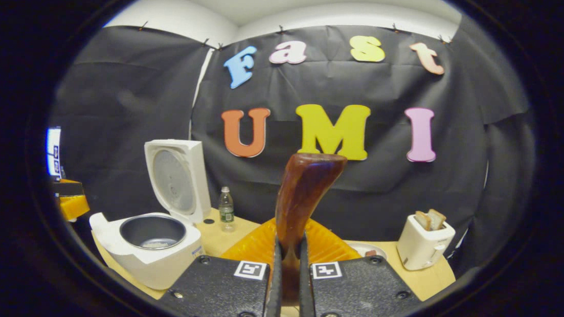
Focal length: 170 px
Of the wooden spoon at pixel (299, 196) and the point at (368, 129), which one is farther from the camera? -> I'd go with the point at (368, 129).
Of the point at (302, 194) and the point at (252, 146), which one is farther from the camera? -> I'd go with the point at (252, 146).
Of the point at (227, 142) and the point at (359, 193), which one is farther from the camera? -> I'd go with the point at (227, 142).
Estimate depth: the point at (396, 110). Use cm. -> About 62.2cm from the camera.
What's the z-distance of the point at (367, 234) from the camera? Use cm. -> 66.4cm or so.
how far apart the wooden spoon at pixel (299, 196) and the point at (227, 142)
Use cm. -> Just about 88.7cm.
